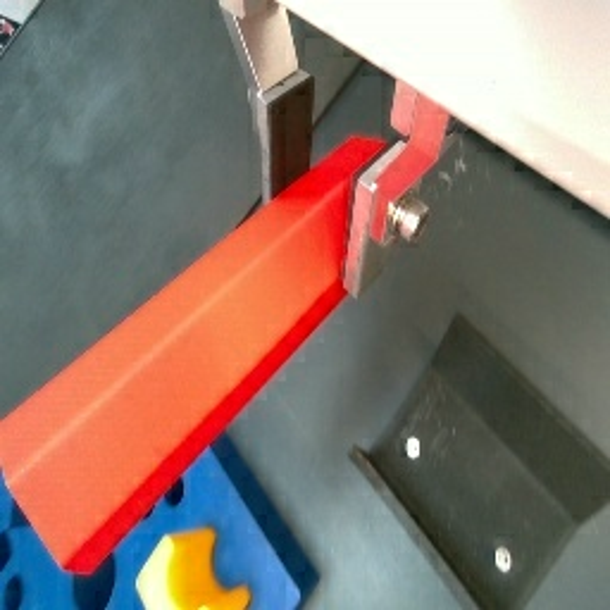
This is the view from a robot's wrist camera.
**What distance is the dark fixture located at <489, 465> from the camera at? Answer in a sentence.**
The distance from the camera to the dark fixture located at <489, 465> is 10.3 inches.

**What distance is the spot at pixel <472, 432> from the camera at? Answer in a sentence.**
The distance from the camera to the spot at pixel <472, 432> is 10.6 inches.

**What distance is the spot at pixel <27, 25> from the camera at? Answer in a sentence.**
The distance from the camera to the spot at pixel <27, 25> is 11.8 inches.

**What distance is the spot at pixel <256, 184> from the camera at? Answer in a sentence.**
The distance from the camera to the spot at pixel <256, 184> is 14.8 inches.

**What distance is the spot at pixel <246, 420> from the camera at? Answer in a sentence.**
The distance from the camera to the spot at pixel <246, 420> is 13.1 inches.

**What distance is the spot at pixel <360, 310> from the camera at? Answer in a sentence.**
The distance from the camera to the spot at pixel <360, 310> is 12.8 inches.

